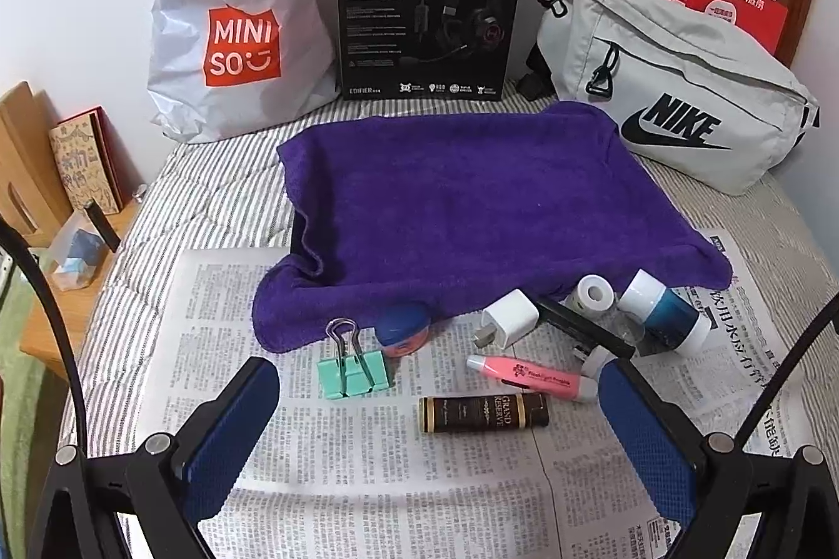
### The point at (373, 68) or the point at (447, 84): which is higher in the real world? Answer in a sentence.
The point at (373, 68) is higher.

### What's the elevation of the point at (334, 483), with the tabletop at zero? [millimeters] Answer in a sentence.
Its height is 0 mm.

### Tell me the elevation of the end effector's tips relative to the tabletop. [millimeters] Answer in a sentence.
The drop is 112 mm.

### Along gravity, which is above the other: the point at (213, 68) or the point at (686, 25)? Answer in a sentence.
It's the point at (686, 25).

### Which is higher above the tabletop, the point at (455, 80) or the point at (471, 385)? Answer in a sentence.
It's the point at (455, 80).

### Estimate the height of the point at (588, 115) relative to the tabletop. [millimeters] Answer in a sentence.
Its height is 43 mm.

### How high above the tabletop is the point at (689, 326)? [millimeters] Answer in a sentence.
Its height is 29 mm.

